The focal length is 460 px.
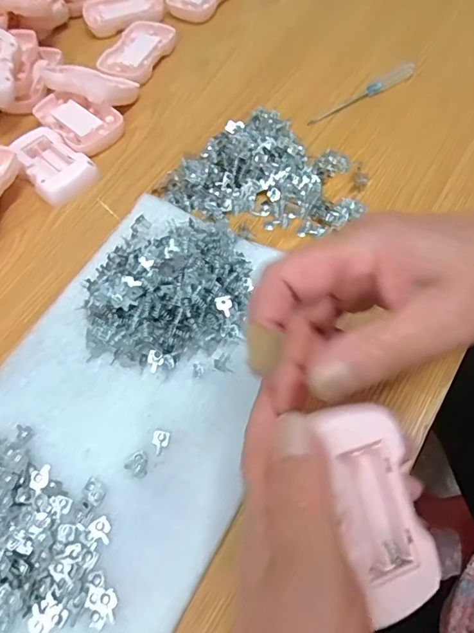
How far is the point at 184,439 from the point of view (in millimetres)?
285

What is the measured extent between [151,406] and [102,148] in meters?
0.262

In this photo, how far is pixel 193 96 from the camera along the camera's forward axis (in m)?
0.474

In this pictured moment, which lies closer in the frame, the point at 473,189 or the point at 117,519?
the point at 117,519

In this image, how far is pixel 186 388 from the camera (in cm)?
30.0

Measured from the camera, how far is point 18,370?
32.0cm

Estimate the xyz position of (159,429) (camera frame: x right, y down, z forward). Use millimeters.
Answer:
(-48, 70, 287)

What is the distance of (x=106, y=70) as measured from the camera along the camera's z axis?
0.478 m

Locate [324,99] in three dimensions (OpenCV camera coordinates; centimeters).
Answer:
(9.9, -24.6, 52.4)

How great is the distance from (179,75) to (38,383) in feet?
1.160

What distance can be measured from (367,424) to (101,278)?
223mm

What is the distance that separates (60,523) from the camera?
26.6 cm

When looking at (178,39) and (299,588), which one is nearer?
(299,588)

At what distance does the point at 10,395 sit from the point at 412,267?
26.3 cm

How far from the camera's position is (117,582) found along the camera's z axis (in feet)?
0.826

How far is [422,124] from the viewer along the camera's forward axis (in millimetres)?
411

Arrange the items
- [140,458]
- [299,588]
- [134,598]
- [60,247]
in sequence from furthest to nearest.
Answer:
[60,247], [140,458], [134,598], [299,588]

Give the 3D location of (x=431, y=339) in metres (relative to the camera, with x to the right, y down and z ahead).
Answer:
(0.078, 0.009, 0.185)

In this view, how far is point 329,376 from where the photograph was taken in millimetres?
188

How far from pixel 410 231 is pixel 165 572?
8.55 inches

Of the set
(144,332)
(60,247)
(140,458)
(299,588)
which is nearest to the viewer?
(299,588)

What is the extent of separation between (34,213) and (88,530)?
0.270 m

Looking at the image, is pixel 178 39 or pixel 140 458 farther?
pixel 178 39
